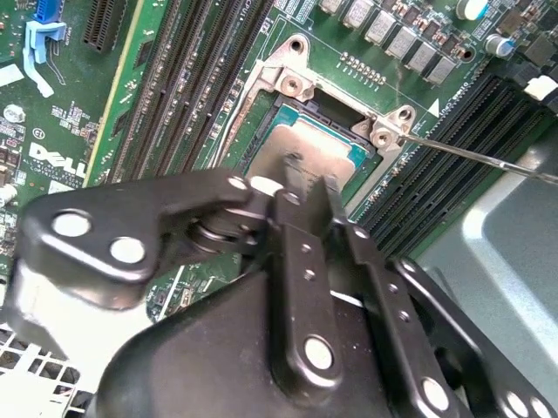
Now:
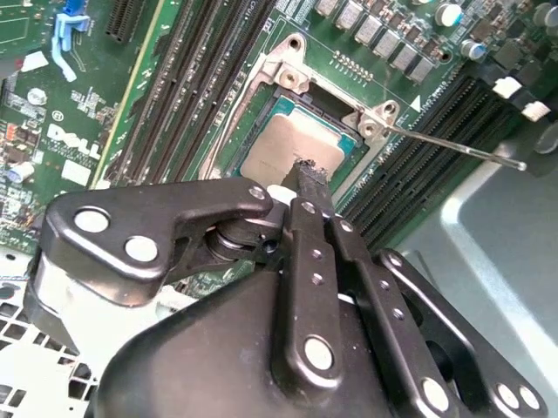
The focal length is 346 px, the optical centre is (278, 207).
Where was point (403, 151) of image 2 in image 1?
[420, 161]
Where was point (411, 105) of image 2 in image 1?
[429, 110]
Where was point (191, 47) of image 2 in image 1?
[180, 54]
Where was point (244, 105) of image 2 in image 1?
[242, 116]
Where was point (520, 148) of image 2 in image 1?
[553, 154]
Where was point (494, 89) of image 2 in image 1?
[526, 89]
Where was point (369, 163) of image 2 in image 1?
[382, 174]
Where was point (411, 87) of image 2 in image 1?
[428, 90]
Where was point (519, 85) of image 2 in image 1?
[555, 85]
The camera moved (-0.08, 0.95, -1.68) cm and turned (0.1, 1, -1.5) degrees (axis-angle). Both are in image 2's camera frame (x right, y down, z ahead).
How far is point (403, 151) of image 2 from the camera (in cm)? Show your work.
Same point in image 1: (420, 161)
Lens distortion: small
With the camera's turn undone = (420, 161) rotated by (-0.1, -1, 1.5) degrees = (414, 166)
Shift in y = 166 - 151 = 15 px
Pixels from centre = 166 - 207 = -41 px
Depth = (focal length * move down - pixels from centre * move ahead) / shift = (346 * 0.95 - (-41) * (-1.68)) / 15 = (328.7 - 68.88) / 15 = 259.82 / 15 = 17.3 cm
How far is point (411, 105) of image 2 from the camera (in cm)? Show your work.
Same point in image 1: (429, 110)
Lens distortion: small
With the camera's turn undone = (429, 110) rotated by (-0.1, -1, 1.5) degrees = (424, 115)
Shift in x = 424 - 411 = 13 px
Pixels from centre = 424 - 278 = 146 px
Depth = (focal length * move right - pixels from centre * move ahead) / shift = (346 * (-0.08) - 146 * (-1.68)) / 13 = (-27.68 - (-245.28)) / 13 = 217.6 / 13 = 16.7 cm
